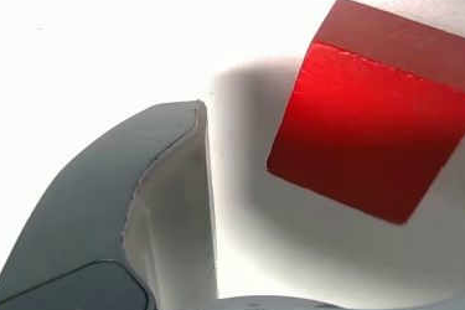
gripper aperture needed for the red cube? A rough figure will do. Tell me briefly.
From the image, the width of the red cube is estimated at 4 centimeters.

